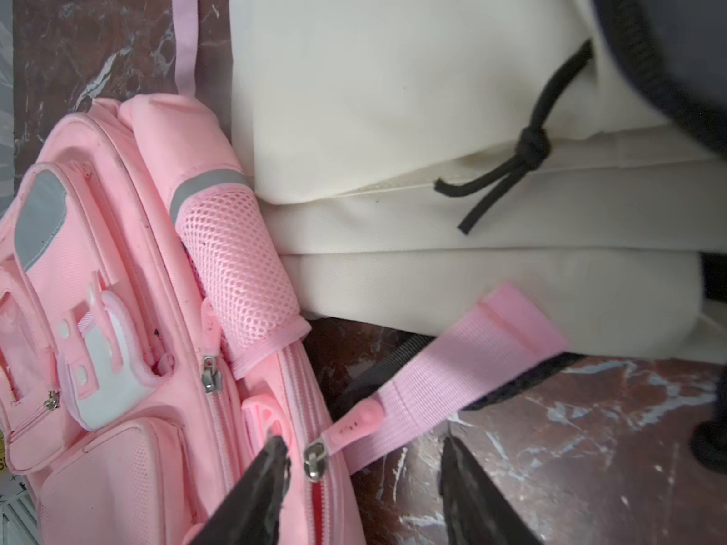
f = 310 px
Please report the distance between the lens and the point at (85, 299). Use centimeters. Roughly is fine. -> 19 centimeters.
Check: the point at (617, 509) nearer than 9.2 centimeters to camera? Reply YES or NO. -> NO.
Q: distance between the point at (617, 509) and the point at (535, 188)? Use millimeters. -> 131 millimeters.
